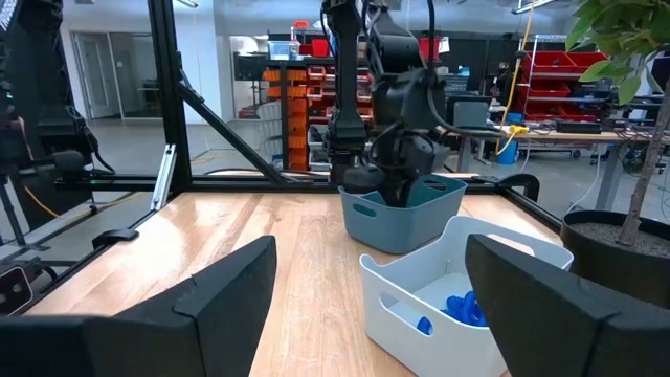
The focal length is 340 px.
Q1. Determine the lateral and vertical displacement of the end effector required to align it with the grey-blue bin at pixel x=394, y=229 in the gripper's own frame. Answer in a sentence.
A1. It's 7.1 cm to the right and 16.4 cm down in the gripper's frame.

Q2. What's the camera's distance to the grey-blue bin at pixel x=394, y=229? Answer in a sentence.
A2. The grey-blue bin has a depth from the camera of 47.6 cm.

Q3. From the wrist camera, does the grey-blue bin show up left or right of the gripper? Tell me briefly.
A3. The grey-blue bin lies to the gripper's right.

